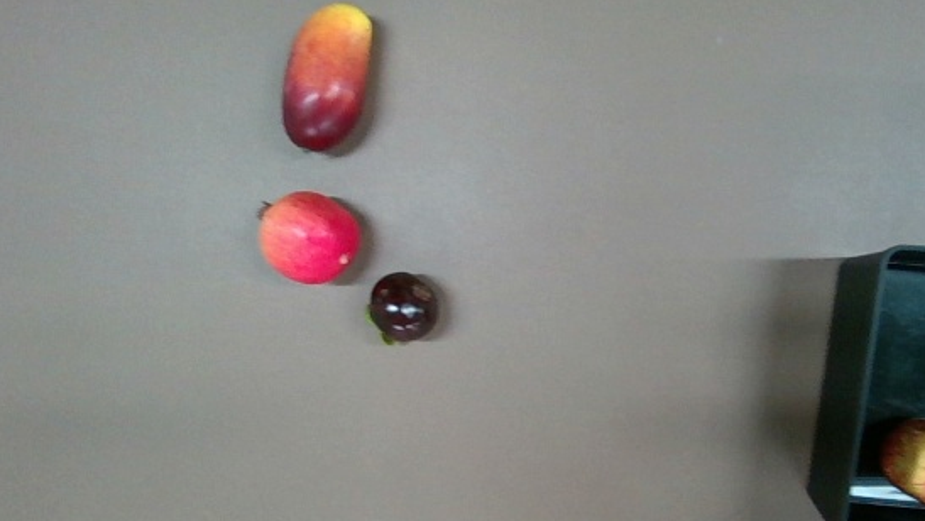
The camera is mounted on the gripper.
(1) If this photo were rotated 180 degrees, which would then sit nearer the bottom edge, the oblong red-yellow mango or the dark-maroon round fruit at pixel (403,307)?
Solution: the oblong red-yellow mango
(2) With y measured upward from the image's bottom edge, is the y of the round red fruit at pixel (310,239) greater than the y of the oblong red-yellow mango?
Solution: no
